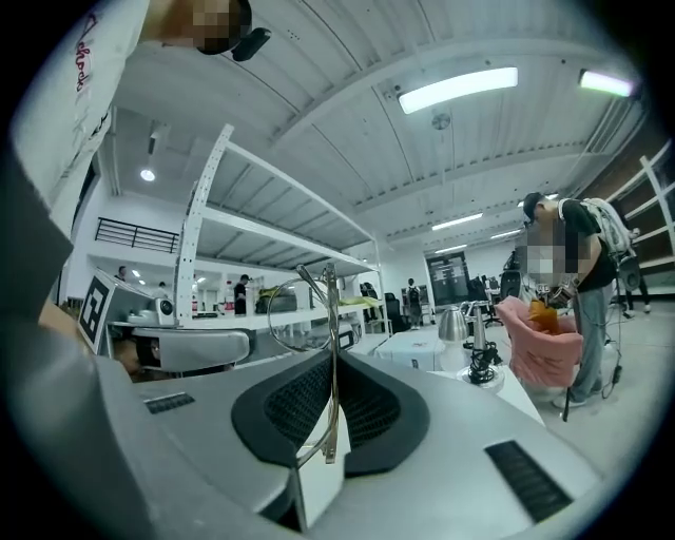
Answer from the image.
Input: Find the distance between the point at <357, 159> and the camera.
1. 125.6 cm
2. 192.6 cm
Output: 2
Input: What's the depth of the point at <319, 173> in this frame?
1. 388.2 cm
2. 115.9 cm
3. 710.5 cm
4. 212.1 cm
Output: 4
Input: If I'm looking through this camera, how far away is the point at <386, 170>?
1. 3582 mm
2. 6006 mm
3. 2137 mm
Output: 3
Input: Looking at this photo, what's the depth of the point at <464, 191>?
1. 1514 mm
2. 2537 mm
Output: 2
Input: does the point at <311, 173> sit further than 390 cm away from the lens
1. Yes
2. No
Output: 2
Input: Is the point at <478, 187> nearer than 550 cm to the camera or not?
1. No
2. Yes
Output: 2
